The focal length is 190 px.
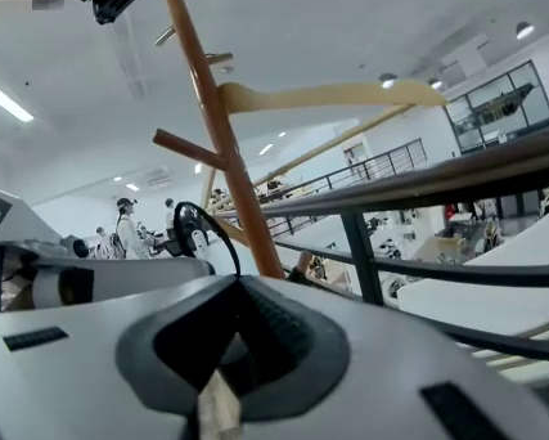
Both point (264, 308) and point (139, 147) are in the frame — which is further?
point (139, 147)

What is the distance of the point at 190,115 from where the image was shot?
2.701 m

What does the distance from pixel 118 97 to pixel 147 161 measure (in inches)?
46.19

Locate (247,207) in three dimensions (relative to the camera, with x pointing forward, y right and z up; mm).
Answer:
(231, -32, 14)

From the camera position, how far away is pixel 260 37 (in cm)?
210.1

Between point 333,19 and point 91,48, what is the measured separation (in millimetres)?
3507

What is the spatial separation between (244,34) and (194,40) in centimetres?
292.8

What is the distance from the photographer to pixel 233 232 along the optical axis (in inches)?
10.60

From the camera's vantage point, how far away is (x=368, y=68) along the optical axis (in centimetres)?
345.0

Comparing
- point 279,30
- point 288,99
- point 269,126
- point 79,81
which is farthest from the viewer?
point 269,126

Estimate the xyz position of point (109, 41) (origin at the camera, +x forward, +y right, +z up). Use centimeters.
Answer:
(110.7, -183.2, 196.5)

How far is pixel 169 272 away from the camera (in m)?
0.095

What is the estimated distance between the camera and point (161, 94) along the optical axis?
240.6 cm

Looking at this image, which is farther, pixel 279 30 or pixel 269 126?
pixel 269 126

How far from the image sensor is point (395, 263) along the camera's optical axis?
1.637 ft

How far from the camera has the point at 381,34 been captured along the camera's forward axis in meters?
2.500

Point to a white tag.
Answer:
(220, 413)

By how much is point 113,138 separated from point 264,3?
10.159 feet
